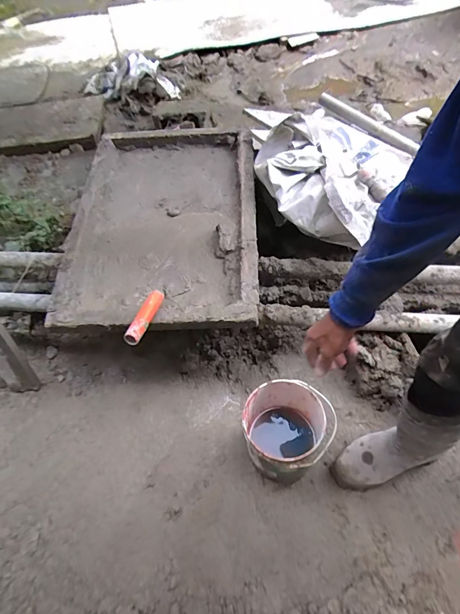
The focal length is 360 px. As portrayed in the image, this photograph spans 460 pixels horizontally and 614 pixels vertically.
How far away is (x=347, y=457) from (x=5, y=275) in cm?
115.0

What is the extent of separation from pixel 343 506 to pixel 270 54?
2445 millimetres

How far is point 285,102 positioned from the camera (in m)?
1.958

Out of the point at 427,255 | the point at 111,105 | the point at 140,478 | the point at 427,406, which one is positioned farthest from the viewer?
the point at 111,105

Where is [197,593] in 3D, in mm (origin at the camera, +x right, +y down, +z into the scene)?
(-69, 611, 769)

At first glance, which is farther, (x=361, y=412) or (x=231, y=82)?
(x=231, y=82)

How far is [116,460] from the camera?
923mm

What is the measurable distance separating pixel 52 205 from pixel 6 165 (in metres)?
0.522

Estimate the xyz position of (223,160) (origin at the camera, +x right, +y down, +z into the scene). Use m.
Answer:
(-0.021, -0.467, 1.153)

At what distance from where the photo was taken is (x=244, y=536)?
808 mm

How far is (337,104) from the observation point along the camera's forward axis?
1580 mm

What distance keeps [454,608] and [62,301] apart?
1057 mm

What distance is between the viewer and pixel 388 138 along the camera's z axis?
145.7 cm

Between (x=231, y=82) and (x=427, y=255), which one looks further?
(x=231, y=82)

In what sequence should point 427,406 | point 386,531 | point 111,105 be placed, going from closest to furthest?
1. point 427,406
2. point 386,531
3. point 111,105

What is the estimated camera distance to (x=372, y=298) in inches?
18.70

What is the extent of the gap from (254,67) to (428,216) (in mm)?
2253

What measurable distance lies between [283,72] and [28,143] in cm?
146.6

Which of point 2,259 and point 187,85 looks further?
point 187,85

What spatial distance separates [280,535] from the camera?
0.800 metres

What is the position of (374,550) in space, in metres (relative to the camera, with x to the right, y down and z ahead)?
(0.308, 0.519, 0.768)

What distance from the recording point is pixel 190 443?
0.934 m

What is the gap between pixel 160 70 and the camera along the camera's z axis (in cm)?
202.5
